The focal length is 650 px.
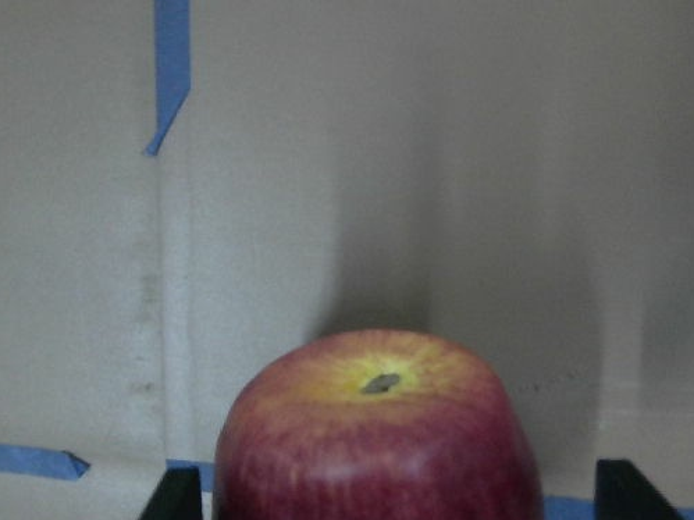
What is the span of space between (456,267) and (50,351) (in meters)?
0.126

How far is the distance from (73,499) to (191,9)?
0.516 feet

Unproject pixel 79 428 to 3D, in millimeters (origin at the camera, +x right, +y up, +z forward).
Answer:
(-84, -53, 204)

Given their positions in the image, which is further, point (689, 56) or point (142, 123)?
point (142, 123)

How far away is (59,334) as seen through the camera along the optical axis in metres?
0.198

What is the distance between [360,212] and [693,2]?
0.316ft

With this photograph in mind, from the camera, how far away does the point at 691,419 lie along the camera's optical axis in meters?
0.177

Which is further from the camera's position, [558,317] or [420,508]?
[558,317]

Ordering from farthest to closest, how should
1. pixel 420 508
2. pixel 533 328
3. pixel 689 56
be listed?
pixel 533 328 > pixel 689 56 > pixel 420 508

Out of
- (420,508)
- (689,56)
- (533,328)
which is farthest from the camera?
(533,328)

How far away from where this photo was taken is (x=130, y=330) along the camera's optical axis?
194 millimetres

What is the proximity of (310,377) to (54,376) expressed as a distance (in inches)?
3.85

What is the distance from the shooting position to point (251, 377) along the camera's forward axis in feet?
0.630

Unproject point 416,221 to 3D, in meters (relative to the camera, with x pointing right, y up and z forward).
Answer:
(0.019, 0.010, 0.175)

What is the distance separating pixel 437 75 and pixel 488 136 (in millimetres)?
21

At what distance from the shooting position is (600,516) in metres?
0.144

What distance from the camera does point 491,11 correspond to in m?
0.161

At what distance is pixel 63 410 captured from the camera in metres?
0.203

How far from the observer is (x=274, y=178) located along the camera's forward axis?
0.583 ft

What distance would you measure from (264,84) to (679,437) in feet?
0.488

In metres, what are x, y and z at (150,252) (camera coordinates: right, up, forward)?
(-0.057, 0.002, 0.188)

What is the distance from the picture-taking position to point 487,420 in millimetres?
142

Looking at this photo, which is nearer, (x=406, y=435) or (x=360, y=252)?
(x=406, y=435)
